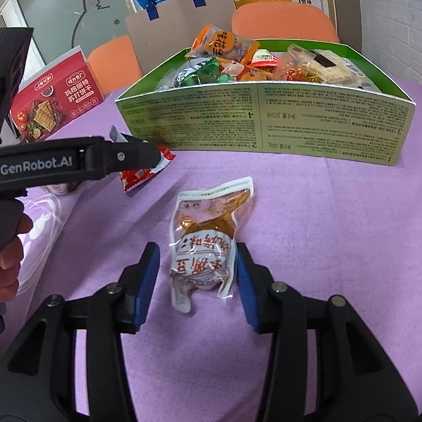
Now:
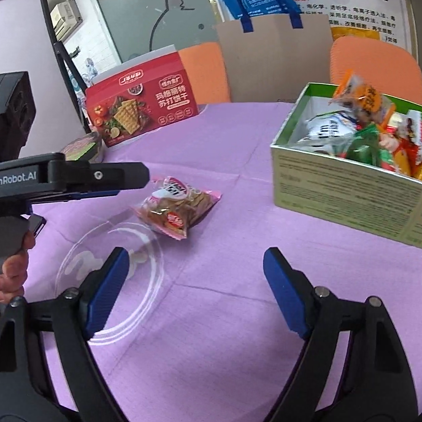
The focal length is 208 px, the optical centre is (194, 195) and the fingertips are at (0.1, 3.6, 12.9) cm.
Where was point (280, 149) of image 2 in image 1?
[120, 101]
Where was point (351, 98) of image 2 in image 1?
[205, 47]
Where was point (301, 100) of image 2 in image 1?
[166, 63]
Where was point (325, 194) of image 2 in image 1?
[167, 125]
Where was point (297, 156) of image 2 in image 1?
[132, 101]
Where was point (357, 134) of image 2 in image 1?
[197, 70]
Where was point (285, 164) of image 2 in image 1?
[128, 111]
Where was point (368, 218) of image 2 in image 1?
[215, 136]
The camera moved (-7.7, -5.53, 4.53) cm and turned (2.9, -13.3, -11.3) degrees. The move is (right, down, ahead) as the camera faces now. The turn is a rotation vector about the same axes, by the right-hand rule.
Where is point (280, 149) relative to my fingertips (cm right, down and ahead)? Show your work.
Match in image 1: (120, 101)
Lens distortion: too large to triangulate
Depth by eye ≈ 14.9 cm
Right of the camera ≈ 6.6 cm
Down from the camera ≈ -3.6 cm
Offset = (right, down, depth) − fingertips = (6.6, -3.6, 14.9) − (0.1, 3.6, 12.9) = (6.5, -7.2, 2.0) cm
Between the fingers? no
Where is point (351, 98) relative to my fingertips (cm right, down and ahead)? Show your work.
Match in image 1: (205, 47)
Lens distortion: too large to triangulate
Depth by eye ≈ 16.1 cm
Right of the camera ≈ 17.2 cm
Down from the camera ≈ -10.7 cm
Offset = (right, down, depth) − fingertips = (17.2, -10.7, 16.1) − (0.1, 3.6, 12.9) = (17.1, -14.3, 3.2) cm
Between the fingers? no
